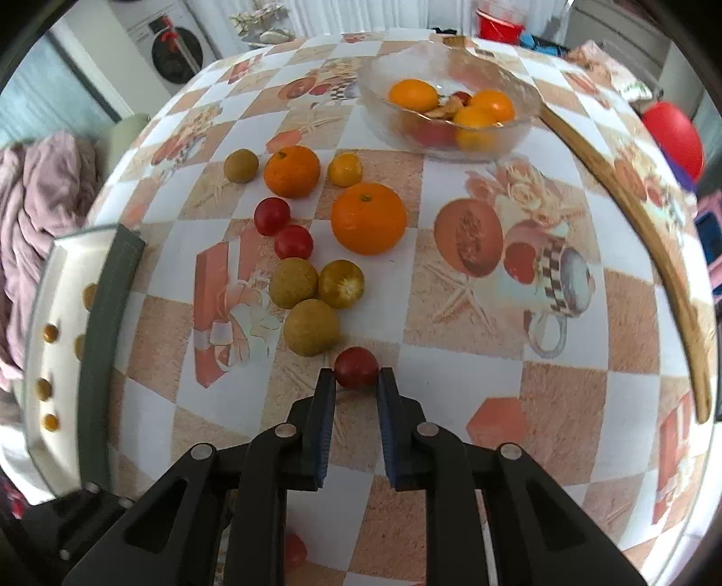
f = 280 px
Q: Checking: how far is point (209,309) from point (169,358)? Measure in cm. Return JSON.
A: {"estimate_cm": 4.6}
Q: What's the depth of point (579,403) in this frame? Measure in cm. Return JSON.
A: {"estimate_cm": 10.5}
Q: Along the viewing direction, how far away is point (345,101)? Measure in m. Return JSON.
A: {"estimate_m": 0.200}
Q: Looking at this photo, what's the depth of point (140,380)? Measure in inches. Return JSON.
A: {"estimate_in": 6.0}
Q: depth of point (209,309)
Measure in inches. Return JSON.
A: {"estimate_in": 6.2}
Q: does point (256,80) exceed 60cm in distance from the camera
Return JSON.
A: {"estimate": false}
